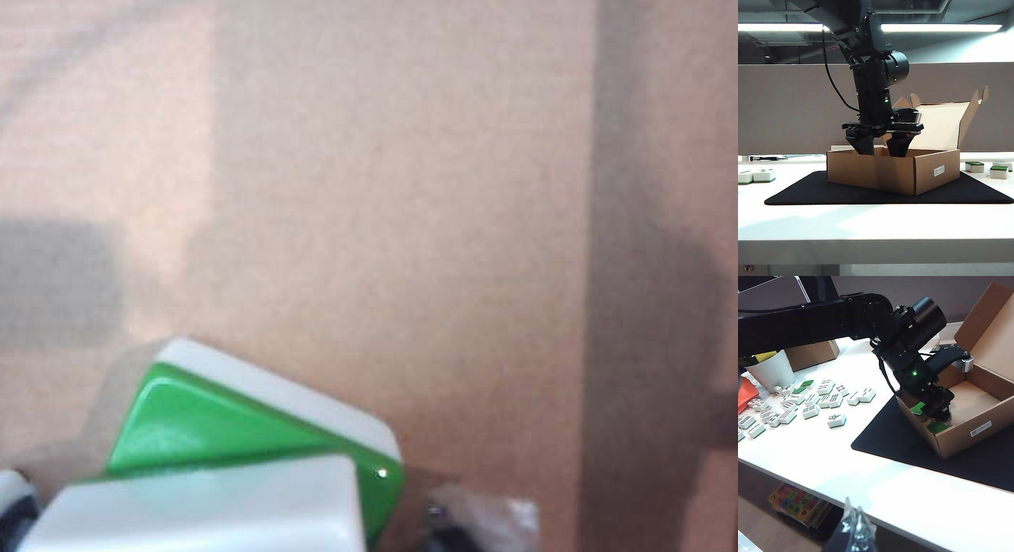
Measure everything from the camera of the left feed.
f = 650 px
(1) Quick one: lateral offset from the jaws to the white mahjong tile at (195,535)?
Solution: left by 2mm
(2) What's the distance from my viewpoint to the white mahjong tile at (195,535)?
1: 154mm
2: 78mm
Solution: 2
